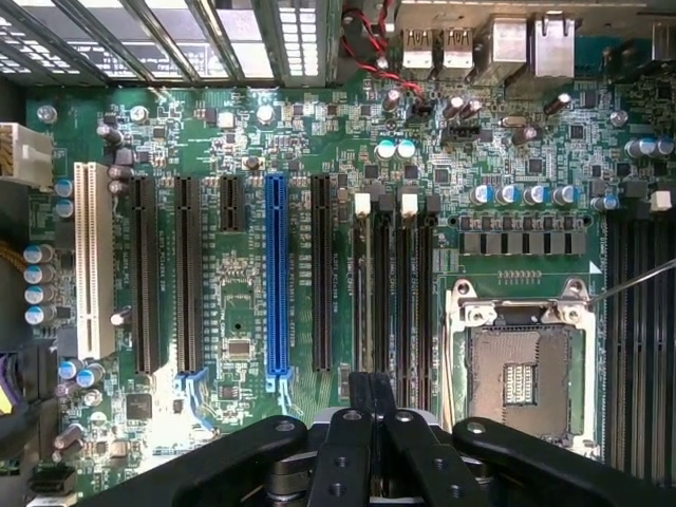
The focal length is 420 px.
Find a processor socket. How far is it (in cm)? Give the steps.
Position in the image: (523, 364)
Edge pixels: (442, 368), (596, 366)
Apparent span = sqrt((596 - 442)**2 + (368 - 366)**2) = 154 px
Physical span ~ 7.8 cm
Distance = focal length * physical span / apparent span = 420 * 7.8 / 154 = 21.3 cm
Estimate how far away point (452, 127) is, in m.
0.189
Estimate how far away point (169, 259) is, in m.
0.195
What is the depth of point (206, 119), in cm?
19.4
